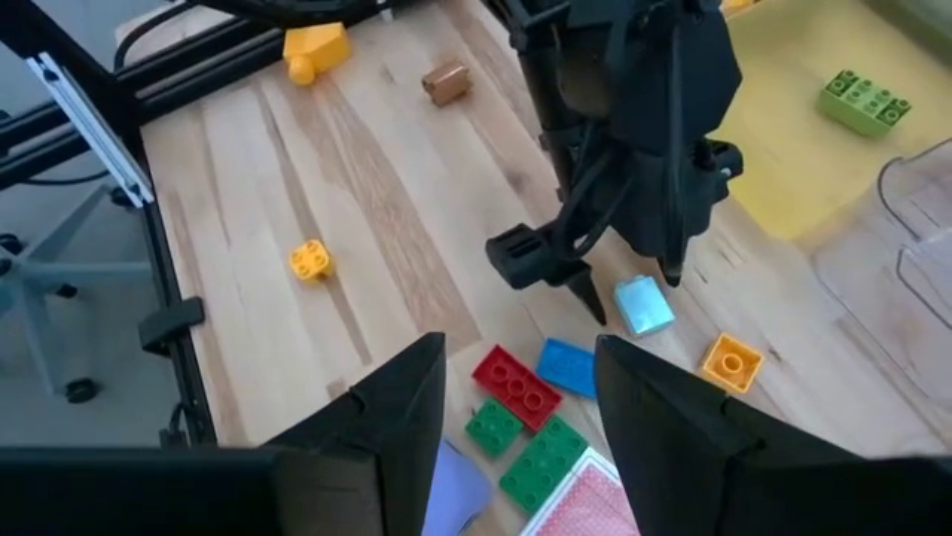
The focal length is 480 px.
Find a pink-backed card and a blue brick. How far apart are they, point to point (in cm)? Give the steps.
Pink-backed card: at (586, 511), depth ≈ 32.3 cm
Blue brick: at (567, 364), depth ≈ 36.9 cm
Difference in the image plane ≈ 9.1 cm
Depth difference = 36.9 − 32.3 = 4.6 cm
Straight-line distance = √(difference in the image plane² + depth difference²) = √(9.1² + 4.6²) = 10.2 cm
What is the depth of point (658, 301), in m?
0.38
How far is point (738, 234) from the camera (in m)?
0.40
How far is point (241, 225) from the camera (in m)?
0.47
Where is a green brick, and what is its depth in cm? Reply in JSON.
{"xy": [857, 103], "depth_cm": 41.3}
